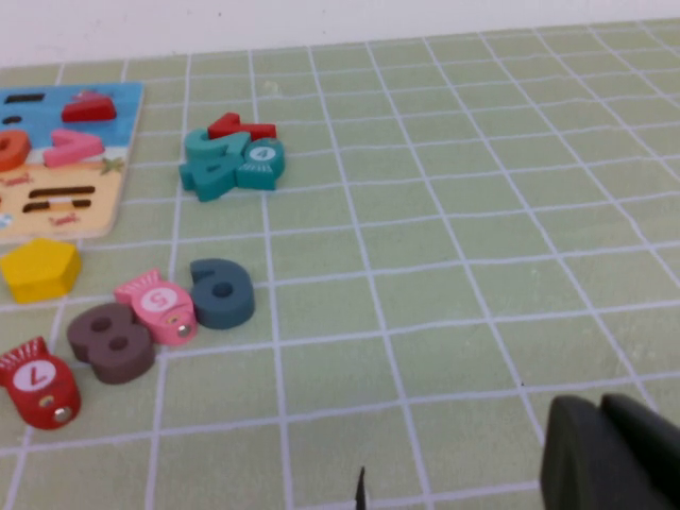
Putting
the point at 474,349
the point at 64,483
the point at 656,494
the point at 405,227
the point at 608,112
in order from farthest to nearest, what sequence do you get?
the point at 608,112 → the point at 405,227 → the point at 474,349 → the point at 64,483 → the point at 656,494

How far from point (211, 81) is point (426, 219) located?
0.774 feet

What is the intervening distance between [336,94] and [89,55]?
22.3 cm

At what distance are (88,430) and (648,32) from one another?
1.939 ft

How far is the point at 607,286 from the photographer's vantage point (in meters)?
0.33

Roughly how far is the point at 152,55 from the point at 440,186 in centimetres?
29.6

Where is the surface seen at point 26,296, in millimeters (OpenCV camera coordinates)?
(-148, 17, 313)

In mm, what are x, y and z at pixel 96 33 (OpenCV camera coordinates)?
(-198, -193, 545)

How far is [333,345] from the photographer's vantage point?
0.30m

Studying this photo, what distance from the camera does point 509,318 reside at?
31.5 centimetres

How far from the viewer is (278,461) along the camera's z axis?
25.2 centimetres

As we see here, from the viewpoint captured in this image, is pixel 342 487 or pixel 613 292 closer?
pixel 342 487

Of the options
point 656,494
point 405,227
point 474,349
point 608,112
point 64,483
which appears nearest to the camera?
point 656,494

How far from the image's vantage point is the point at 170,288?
30.8cm

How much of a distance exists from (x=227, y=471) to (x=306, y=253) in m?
0.14

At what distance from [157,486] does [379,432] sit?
0.09 meters

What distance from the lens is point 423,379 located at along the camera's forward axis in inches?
11.20

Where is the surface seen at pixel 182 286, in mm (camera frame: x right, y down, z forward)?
(-77, 12, 329)

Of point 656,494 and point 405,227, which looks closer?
point 656,494

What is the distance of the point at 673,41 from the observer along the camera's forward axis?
587mm

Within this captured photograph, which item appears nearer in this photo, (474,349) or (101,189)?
(474,349)

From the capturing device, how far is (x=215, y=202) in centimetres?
38.4

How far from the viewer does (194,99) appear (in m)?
0.49
